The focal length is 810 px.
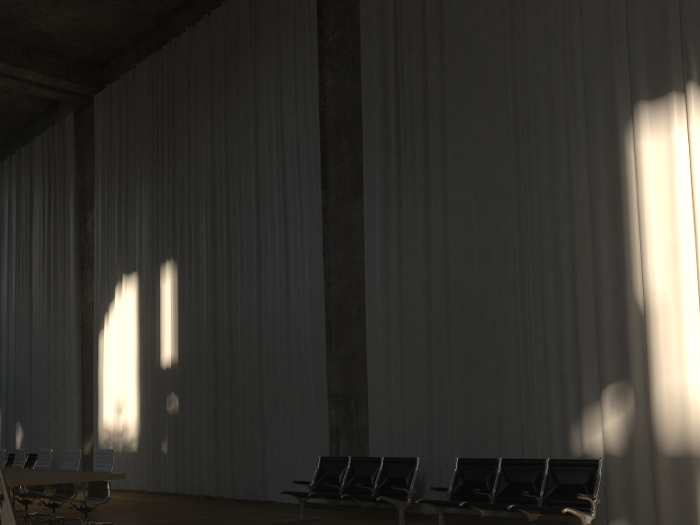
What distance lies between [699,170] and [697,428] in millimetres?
2490

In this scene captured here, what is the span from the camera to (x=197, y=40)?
610 inches

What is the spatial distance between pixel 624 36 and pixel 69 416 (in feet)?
47.2

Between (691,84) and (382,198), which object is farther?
(382,198)

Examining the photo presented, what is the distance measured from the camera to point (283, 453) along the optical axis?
12213mm

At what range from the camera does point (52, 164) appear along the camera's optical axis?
20.1 m

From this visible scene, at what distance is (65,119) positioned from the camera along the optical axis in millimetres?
19752

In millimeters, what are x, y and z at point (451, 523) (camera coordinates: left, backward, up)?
(-1219, -9439, -3143)

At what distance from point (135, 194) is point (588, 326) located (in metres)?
10.9

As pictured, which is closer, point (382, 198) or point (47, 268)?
point (382, 198)

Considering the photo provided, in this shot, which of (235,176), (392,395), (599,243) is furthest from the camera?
(235,176)

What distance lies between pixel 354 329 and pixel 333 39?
14.6ft

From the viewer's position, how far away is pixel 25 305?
2071cm

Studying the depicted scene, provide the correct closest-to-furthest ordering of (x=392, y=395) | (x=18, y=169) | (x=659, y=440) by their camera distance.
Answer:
(x=659, y=440), (x=392, y=395), (x=18, y=169)

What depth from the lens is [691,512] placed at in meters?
7.44

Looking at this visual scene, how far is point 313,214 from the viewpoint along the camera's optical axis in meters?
12.4

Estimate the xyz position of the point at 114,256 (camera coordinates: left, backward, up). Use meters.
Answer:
(4.93, -17.26, 0.11)

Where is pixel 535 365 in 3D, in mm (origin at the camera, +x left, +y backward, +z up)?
(-2091, -8968, -1155)

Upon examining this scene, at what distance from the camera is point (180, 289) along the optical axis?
15.0 metres

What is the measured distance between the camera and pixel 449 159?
34.2 feet

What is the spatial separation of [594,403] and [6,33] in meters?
14.4

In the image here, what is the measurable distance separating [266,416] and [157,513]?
2202mm
